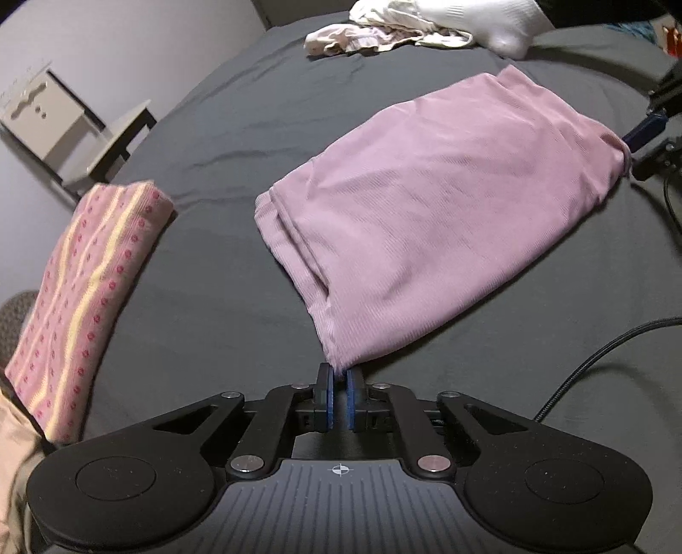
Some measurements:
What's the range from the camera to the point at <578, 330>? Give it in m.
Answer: 0.146 m.
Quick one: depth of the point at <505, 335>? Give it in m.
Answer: 0.160 m.
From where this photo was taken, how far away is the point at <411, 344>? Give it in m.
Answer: 0.174 m.
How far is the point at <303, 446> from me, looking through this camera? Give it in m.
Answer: 0.164 m.
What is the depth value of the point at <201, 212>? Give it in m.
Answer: 0.285 m.
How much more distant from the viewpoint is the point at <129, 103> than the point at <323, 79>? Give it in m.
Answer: 0.832 m.
